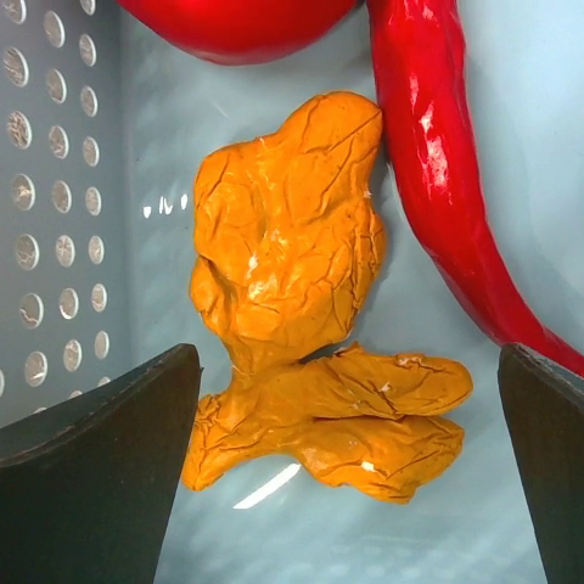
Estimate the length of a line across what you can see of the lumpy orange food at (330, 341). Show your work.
Real size ≈ 12.0 cm
Edges: (325, 483), (340, 93)
Size in pixels = √((340 - 325)² + (483 - 93)²) = 390 px
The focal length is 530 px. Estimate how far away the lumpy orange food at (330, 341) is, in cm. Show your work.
Depth = focal length × real size / size in pixels = 530 × 12.0 / 390 = 16.3 cm
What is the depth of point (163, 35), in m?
0.14
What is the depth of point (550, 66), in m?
0.18
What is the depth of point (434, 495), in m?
0.19
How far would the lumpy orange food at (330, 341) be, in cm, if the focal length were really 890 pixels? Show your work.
Depth = focal length × real size / size in pixels = 890 × 12.0 / 390 = 27.4 cm
